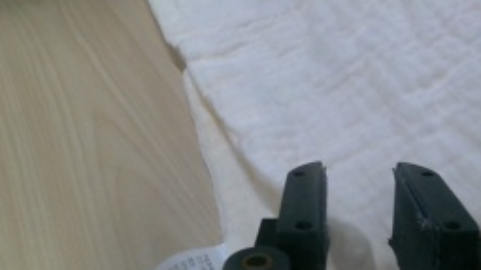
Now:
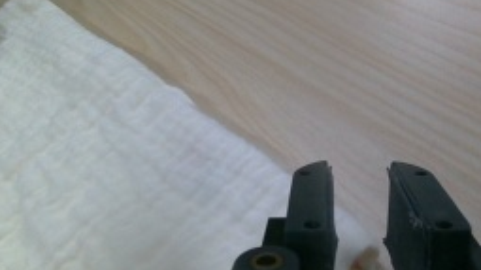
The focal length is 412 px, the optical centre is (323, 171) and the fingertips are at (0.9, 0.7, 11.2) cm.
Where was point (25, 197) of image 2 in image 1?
[315, 23]
